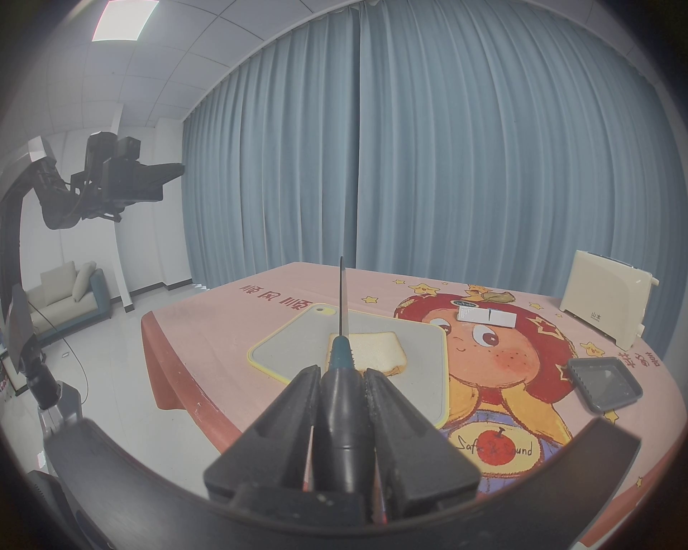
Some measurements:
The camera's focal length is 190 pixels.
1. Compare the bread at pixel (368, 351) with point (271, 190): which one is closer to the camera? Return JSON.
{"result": "bread at pixel (368, 351)"}
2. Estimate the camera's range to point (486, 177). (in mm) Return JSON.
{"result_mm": 753}
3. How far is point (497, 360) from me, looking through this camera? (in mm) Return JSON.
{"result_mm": 203}
